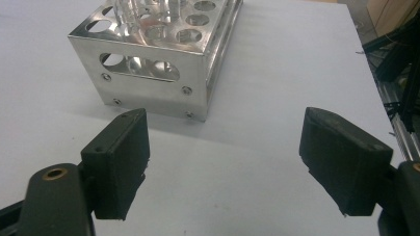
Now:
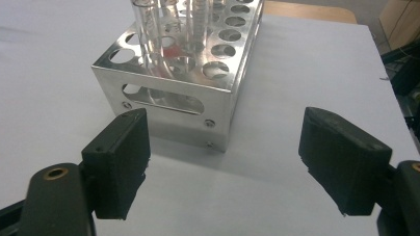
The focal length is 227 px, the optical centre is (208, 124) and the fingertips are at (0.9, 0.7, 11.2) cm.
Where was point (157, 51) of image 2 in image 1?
[133, 21]
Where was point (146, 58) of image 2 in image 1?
[122, 27]
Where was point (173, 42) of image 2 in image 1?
[148, 13]
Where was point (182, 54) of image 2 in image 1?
[157, 23]
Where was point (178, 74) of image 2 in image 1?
[153, 40]
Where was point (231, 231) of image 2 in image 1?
[210, 191]
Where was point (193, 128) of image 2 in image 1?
[171, 97]
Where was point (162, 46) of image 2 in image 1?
[138, 16]
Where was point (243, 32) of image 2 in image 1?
[218, 3]
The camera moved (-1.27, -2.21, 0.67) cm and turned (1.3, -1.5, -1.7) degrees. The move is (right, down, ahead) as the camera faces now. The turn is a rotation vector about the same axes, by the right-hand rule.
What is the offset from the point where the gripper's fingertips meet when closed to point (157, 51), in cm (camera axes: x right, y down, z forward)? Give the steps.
In image 1: (133, 21)
Lens distortion: small
With the camera's turn undone = (133, 21) rotated by (-1.3, 1.5, 1.7) degrees = (143, 26)
Shift in y = 26 - 51 = -25 px
Pixels from centre = 26 - 124 = -98 px
Depth = (focal length * move down - pixels from centre * move ahead) / shift = (227 * (-2.21) - (-98) * 0.67) / (-25) = (-501.67 - (-65.66)) / (-25) = -436.01 / (-25) = 17.4 cm
Right of the camera = (x - centre x) * depth / focal length = (157 - 208) * 17.4 / 227 = -3.9 cm
Down from the camera = (y - centre y) * depth / focal length = (51 - 124) * 17.4 / 227 = -5.6 cm
From the fingertips = (right, down, depth) - fingertips = (-3.9, -5.6, 17.4) - (0.9, 0.7, 11.2) = (-4.8, -6.3, 6.2) cm
Is that point where the fingertips would close? no
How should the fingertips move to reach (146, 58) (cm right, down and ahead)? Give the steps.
In image 1: (122, 27)
Lens distortion: small
With the camera's turn undone = (122, 27) rotated by (-1.3, 1.5, 1.7) degrees = (132, 32)
Shift in y = 32 - 58 = -26 px
Pixels from centre = 32 - 124 = -92 px
Depth = (focal length * move down - pixels from centre * move ahead) / shift = (227 * (-2.21) - (-92) * 0.67) / (-26) = (-501.67 - (-61.64)) / (-26) = -440.03 / (-26) = 16.9 cm
Right of the camera = (x - centre x) * depth / focal length = (146 - 208) * 16.9 / 227 = -4.6 cm
Down from the camera = (y - centre y) * depth / focal length = (58 - 124) * 16.9 / 227 = -4.9 cm
From the fingertips = (right, down, depth) - fingertips = (-4.6, -4.9, 16.9) - (0.9, 0.7, 11.2) = (-5.5, -5.6, 5.7) cm
Is that point where the fingertips would close? no
